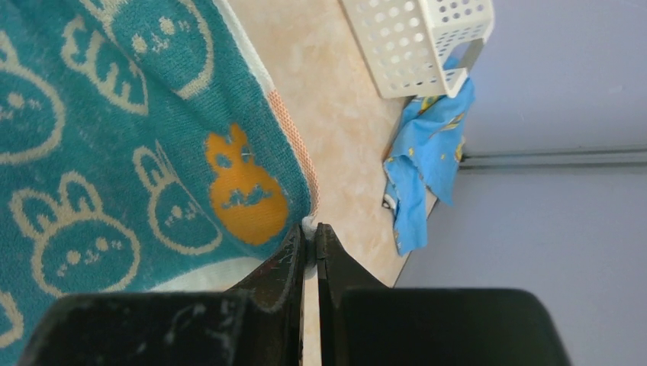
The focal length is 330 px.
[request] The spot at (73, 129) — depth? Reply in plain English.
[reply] The spot at (73, 129) appears at a camera distance of 17.4 cm.
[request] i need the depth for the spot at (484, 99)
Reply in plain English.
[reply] The camera sees the spot at (484, 99) at a depth of 56.4 cm.
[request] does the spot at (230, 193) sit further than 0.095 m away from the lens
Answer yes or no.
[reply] yes
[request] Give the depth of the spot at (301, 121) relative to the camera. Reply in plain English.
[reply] In this image, the depth of the spot at (301, 121) is roughly 30.1 cm.
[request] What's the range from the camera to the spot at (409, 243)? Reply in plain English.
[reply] From the viewpoint of this photo, the spot at (409, 243) is 43.4 cm away.
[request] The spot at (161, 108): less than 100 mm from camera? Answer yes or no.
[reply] no
